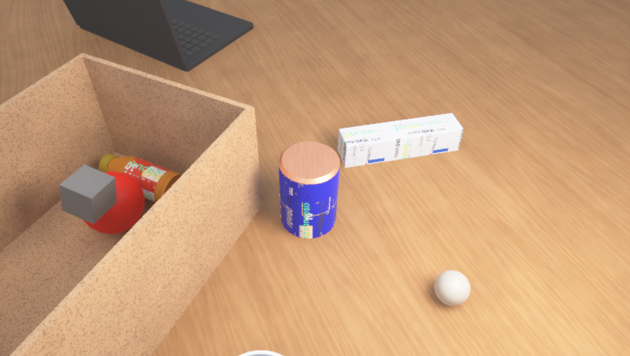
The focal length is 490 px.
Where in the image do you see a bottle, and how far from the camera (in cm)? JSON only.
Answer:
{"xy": [142, 174], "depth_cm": 65.2}

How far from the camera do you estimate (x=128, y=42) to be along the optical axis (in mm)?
945

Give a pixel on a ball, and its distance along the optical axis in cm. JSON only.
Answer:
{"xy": [452, 287], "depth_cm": 55.5}

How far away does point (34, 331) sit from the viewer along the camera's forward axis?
0.364 metres

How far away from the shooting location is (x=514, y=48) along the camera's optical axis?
995 millimetres

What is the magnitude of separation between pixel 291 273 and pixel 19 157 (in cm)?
35.9

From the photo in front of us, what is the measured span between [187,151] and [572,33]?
0.857m

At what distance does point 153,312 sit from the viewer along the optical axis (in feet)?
1.653

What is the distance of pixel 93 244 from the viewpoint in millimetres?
626

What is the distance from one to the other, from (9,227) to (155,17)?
1.350ft

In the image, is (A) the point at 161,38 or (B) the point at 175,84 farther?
(A) the point at 161,38

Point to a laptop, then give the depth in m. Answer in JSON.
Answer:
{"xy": [138, 9], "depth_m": 0.836}

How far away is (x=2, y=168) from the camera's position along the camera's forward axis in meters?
0.576

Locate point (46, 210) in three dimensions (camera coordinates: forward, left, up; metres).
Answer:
(0.660, 0.362, -0.044)

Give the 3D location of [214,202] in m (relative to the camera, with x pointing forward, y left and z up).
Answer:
(0.547, 0.112, -0.027)

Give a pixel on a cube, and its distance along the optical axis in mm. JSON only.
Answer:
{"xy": [88, 194], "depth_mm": 532}

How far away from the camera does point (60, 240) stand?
629 millimetres

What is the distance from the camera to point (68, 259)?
0.609 metres

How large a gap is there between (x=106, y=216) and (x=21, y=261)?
126 mm
